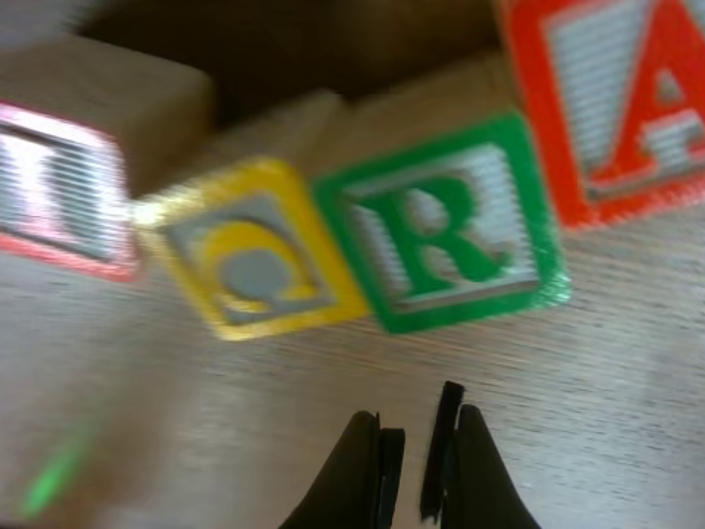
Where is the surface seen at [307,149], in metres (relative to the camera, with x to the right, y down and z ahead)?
(-0.006, -0.017, 0.069)

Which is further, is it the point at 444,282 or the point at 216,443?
the point at 216,443

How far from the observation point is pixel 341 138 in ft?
0.23

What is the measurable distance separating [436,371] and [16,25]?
118 mm

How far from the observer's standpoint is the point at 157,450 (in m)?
0.18

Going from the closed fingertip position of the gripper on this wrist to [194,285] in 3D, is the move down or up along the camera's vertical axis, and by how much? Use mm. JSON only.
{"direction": "up", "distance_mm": 31}

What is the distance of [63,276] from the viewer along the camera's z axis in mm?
136

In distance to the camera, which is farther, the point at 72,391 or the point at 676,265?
the point at 72,391

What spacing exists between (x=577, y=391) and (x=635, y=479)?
0.04 m

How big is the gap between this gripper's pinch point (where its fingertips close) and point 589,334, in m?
0.05

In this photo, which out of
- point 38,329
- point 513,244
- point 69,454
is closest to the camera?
point 513,244

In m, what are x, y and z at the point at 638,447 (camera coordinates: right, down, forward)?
(0.080, 0.051, 0.127)

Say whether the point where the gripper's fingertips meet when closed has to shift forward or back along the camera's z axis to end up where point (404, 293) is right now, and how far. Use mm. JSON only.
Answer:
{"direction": "back", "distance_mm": 22}

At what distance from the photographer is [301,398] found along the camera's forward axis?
0.14m

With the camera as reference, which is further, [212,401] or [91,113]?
[212,401]

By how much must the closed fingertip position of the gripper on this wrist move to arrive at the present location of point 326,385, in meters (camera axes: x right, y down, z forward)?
(-0.014, 0.001, 0.044)

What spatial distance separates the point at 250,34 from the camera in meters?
0.09

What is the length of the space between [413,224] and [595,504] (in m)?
0.14

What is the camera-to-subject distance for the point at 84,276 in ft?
0.44

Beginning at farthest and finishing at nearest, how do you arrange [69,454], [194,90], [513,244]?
[69,454]
[194,90]
[513,244]

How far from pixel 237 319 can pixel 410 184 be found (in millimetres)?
42

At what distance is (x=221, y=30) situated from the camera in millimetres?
86

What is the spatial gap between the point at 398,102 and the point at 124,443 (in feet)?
0.56

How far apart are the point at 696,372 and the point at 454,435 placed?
2.80 inches

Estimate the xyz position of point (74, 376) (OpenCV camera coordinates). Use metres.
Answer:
(-0.093, 0.038, 0.166)

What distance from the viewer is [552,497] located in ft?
0.49

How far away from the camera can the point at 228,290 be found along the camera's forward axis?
81 mm
